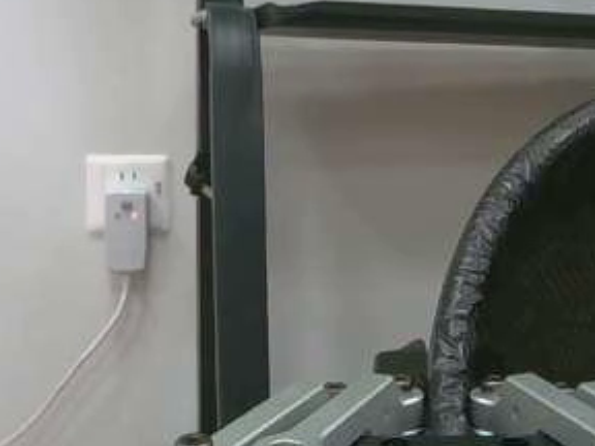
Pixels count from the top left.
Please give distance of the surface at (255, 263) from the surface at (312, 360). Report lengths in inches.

14.5 in

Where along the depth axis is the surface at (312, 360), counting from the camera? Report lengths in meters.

0.983 m

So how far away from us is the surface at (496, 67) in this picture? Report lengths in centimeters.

94.5 cm

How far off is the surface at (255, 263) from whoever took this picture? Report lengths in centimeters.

64.4 cm

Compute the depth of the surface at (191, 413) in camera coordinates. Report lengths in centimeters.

97.5 cm

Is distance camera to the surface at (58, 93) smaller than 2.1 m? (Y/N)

Y

